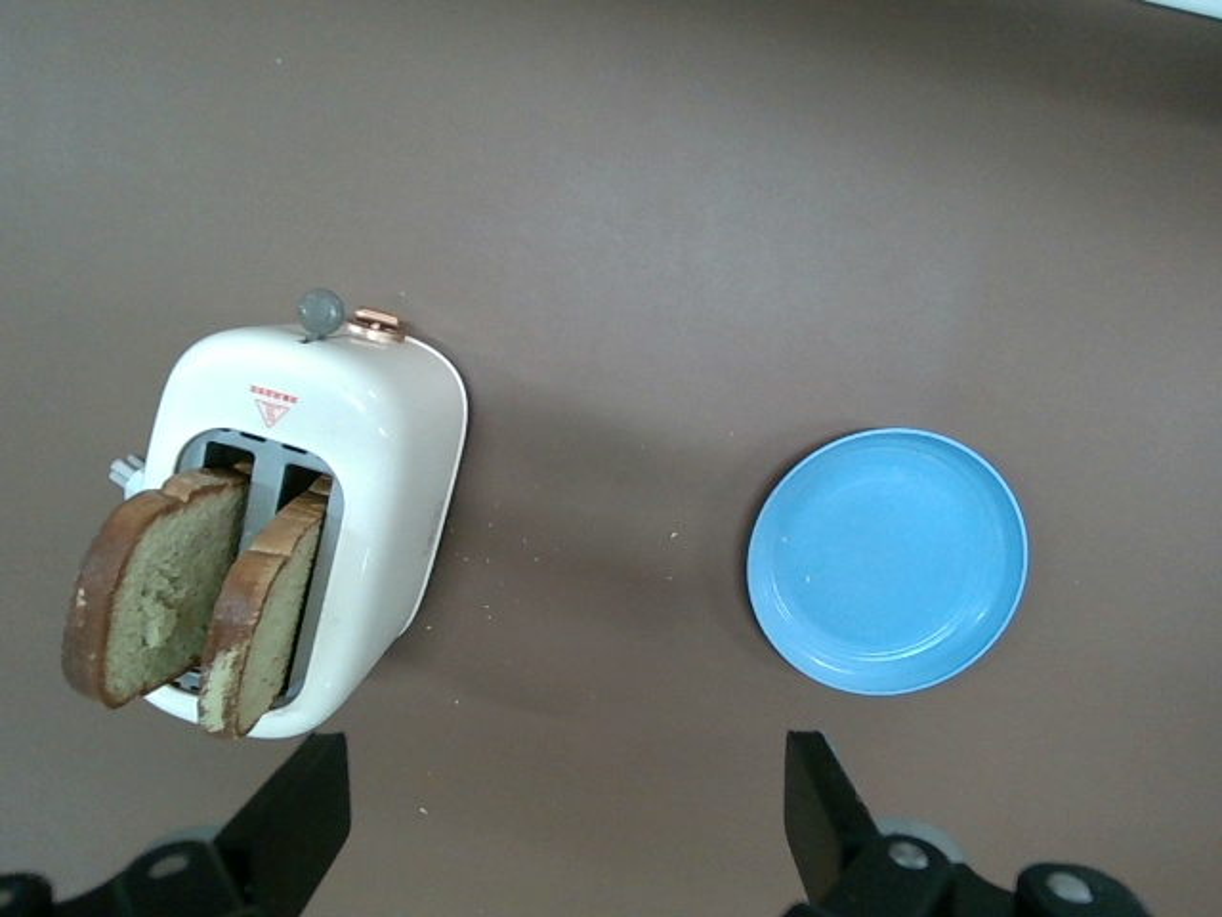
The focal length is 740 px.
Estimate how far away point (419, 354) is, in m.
0.478
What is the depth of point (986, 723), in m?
0.570
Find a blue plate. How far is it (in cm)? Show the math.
Position in the image: (888, 560)
Edge pixels: (747, 561), (1028, 561)
Size in the image = 1028 − 747 = 281 px
True size ≈ 20.0 cm
Depth = focal length × true size ÷ size in the image = 740 × 20.0 ÷ 281 = 52.7 cm
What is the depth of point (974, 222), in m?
0.503
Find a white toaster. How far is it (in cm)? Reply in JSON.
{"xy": [365, 440], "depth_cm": 37.1}
